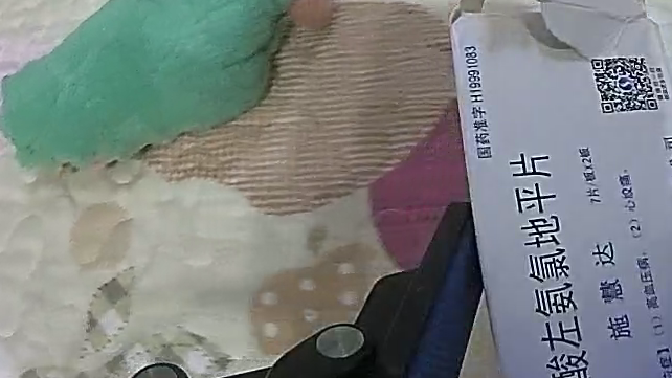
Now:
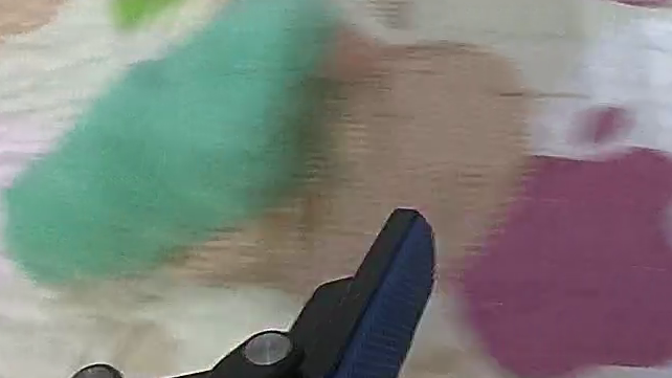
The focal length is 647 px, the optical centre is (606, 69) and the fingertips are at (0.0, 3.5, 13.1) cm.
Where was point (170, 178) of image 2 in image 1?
[150, 85]
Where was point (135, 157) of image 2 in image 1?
[127, 58]
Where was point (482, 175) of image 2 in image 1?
[414, 110]
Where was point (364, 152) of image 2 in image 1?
[316, 82]
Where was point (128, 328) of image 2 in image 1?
[97, 208]
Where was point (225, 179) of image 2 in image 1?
[200, 88]
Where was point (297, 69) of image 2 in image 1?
[269, 0]
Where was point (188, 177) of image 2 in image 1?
[167, 85]
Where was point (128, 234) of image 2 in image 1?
[107, 131]
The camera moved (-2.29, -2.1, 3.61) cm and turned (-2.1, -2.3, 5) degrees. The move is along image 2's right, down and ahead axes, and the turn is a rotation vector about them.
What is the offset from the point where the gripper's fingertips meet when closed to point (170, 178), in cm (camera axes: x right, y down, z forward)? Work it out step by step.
In image 1: (150, 85)
Lens distortion: too large to triangulate
Estimated depth: about 14.6 cm
Right of the camera: about -12.0 cm
Down from the camera: about 3.0 cm
Offset = (right, down, depth) - fingertips = (-12.0, 3.0, 14.6) - (0.0, 3.5, 13.1) = (-12.0, -0.5, 1.5) cm
Between the fingers? no
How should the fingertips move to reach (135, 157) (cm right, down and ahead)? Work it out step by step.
In image 1: (127, 58)
Lens distortion: too large to triangulate
Estimated depth: about 14.2 cm
Right of the camera: about -12.9 cm
Down from the camera: about 2.4 cm
Offset = (right, down, depth) - fingertips = (-12.9, 2.4, 14.2) - (0.0, 3.5, 13.1) = (-12.9, -1.1, 1.1) cm
Between the fingers? no
